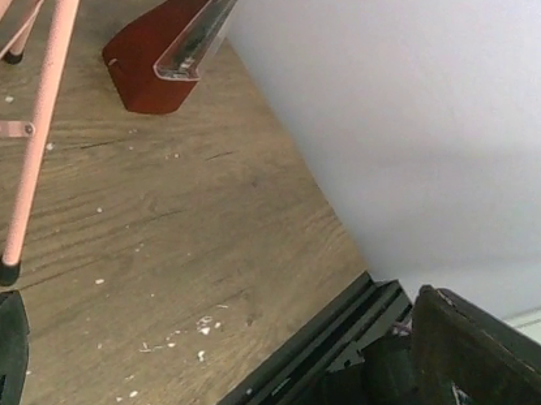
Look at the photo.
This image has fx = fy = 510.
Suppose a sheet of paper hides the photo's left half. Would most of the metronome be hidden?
yes
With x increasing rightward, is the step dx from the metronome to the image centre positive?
yes
